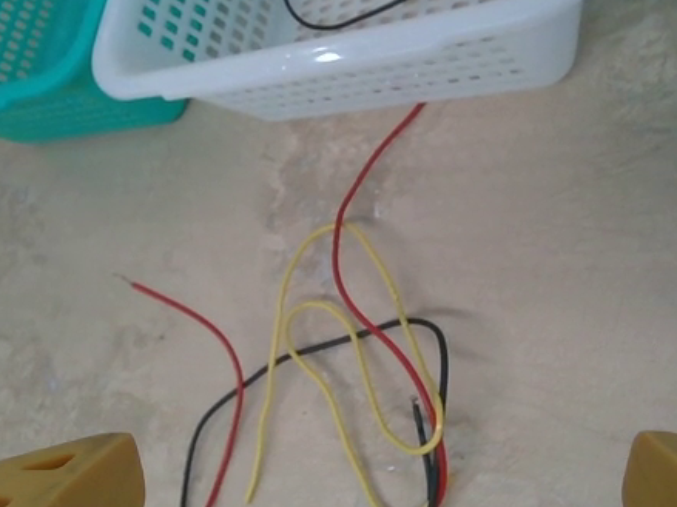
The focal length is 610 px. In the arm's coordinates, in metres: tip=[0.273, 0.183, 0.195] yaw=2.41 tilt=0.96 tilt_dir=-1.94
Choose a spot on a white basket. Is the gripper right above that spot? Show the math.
White basket: pixel (198, 25)
Spot straight below the gripper: (588, 484)
Gap right in the picture ≈ -0.181 m
Gap up in the picture ≈ 0.254 m
Picture right, in the arm's axes = (cos(yaw), sin(yaw)) = (cos(2.41), sin(2.41)) = (-0.744, 0.668)
Picture up, in the arm's axes = (-sin(yaw), cos(yaw)) = (-0.668, -0.744)
Move = gap right * picture right + gap up * picture up = -0.181 * (-0.744, 0.668) + 0.254 * (-0.668, -0.744) = (-0.035, -0.310) m
Target = tip + move = (0.273, 0.183) + (-0.035, -0.310) = (0.238, -0.127) m
Distance to move = sqrt((-0.035)^2 + (-0.310)^2) = 0.312 m
Lined up (within 0.02 m)? 0.312 >= 0.02, so no
